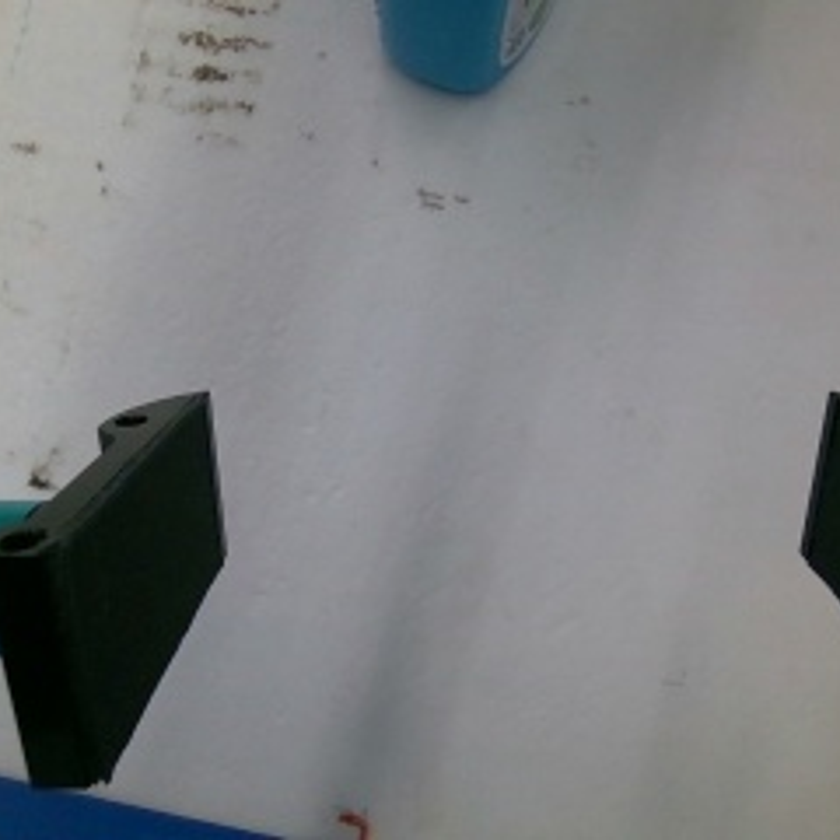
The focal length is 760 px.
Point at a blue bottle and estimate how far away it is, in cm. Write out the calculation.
Position in the image: (456, 40)
Endpoints: (386, 47), (526, 47)
Size in pixels = 526 - 386 = 140 px
True size ≈ 4.3 cm
Depth = focal length · true size / size in pixels = 760 · 4.3 / 140 = 23.3 cm
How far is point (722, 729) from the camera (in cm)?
22.8
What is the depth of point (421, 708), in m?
0.223
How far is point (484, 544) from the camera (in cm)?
22.9
